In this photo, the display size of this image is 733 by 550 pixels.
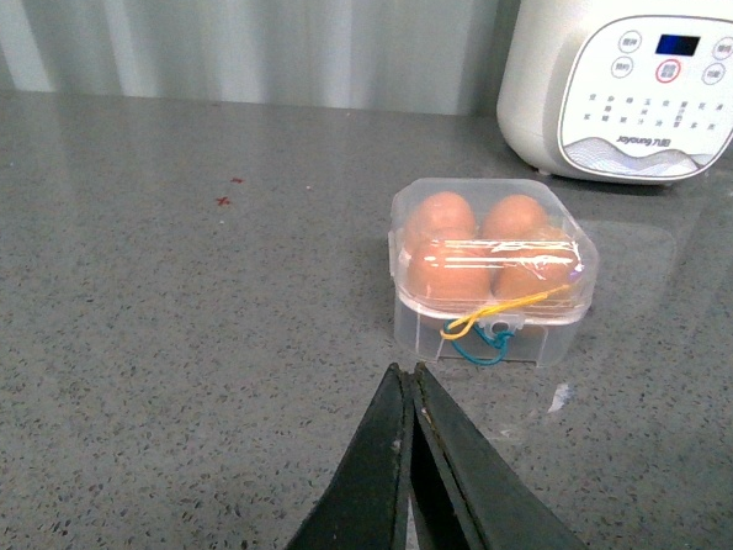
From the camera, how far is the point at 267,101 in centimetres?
70.6

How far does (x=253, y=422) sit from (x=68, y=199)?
0.975ft

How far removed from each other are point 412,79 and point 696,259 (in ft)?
1.463

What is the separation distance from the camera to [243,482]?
0.189 meters

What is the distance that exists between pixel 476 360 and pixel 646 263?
0.195m

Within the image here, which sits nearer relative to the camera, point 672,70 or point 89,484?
point 89,484

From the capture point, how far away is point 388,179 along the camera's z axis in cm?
47.2

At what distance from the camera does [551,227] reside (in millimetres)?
263

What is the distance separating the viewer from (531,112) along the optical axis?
0.468m

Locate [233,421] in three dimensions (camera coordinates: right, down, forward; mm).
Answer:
(-58, 64, 213)

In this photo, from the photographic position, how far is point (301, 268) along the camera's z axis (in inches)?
12.80

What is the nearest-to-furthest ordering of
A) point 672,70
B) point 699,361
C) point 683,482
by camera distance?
1. point 683,482
2. point 699,361
3. point 672,70

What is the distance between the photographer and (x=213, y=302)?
0.287 meters

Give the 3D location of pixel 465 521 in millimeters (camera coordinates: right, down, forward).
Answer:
(12, 31, 61)

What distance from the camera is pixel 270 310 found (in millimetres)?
284

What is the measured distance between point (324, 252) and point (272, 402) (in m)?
0.142

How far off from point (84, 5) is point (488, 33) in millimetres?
538

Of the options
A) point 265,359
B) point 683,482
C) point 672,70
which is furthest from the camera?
point 672,70

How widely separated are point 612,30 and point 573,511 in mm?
371

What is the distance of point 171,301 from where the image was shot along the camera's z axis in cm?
28.6

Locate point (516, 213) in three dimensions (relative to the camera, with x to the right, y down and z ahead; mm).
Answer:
(84, -34, 279)

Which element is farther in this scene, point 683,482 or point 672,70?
point 672,70
